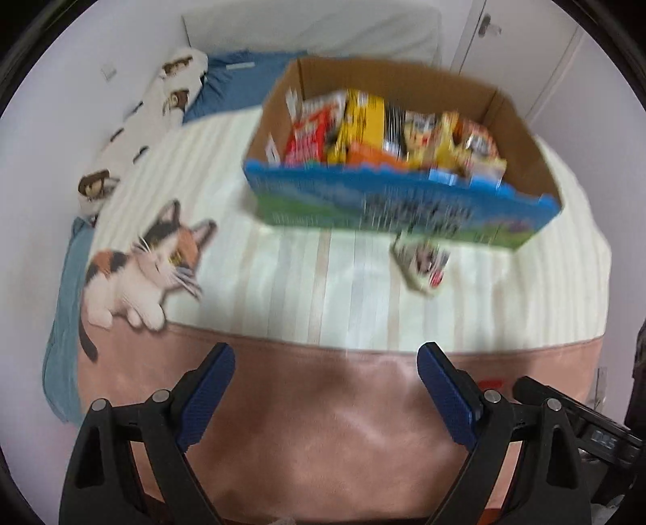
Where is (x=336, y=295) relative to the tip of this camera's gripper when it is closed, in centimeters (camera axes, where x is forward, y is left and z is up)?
(11.6, -1.0, 1.6)

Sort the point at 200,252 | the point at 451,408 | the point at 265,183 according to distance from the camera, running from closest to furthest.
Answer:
1. the point at 451,408
2. the point at 265,183
3. the point at 200,252

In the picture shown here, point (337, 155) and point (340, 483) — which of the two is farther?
point (337, 155)

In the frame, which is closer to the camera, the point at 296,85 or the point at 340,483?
the point at 340,483

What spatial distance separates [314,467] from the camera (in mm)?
208

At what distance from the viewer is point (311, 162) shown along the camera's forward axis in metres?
0.269

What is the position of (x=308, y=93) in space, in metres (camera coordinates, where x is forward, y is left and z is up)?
(0.308, 0.029, 0.289)

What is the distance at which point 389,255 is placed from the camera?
25.9cm

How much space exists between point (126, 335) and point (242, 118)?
1.119 feet

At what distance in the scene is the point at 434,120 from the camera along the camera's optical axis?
27.2 centimetres

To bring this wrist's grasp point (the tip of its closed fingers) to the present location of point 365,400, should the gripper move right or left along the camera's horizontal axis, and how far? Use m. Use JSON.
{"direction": "right", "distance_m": 0.038}

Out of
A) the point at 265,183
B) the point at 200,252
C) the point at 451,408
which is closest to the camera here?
the point at 451,408

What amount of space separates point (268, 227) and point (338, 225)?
0.254ft

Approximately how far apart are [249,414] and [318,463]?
0.091 meters

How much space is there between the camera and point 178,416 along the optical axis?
0.060m

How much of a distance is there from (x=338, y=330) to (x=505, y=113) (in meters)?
0.403

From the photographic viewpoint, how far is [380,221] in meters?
0.243

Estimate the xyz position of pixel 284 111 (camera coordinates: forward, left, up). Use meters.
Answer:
(0.261, 0.055, 0.212)

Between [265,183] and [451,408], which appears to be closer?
[451,408]

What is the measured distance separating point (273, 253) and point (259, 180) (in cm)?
8.5

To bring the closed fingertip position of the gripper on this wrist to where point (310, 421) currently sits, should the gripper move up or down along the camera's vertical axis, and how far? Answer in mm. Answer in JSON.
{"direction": "down", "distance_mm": 110}

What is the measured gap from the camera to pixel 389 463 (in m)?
0.204

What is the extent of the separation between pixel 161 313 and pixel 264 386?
141 millimetres

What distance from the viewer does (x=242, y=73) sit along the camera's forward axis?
89.4cm

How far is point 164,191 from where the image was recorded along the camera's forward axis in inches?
10.72

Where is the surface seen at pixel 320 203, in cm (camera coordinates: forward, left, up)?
(22.2, 0.6, 6.8)

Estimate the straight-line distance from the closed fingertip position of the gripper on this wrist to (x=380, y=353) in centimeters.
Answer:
11.8
